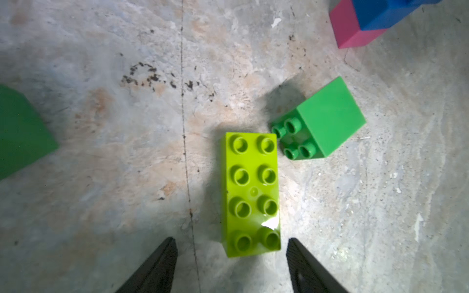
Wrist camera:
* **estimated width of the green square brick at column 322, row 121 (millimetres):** 32
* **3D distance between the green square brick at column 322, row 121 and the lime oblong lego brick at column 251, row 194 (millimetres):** 57
